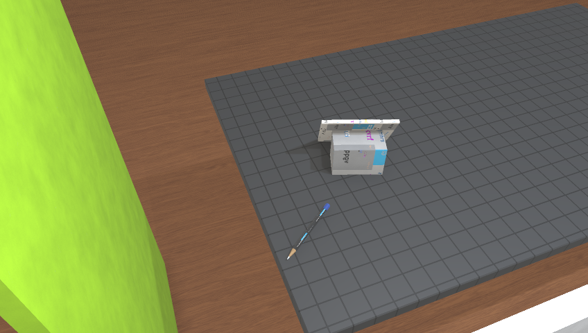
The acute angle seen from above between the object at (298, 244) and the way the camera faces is 33 deg.
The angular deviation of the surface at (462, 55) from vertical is 90 deg.
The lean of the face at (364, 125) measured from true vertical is 30 deg.
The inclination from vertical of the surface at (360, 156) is 0 deg.
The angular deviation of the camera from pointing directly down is 45 deg.
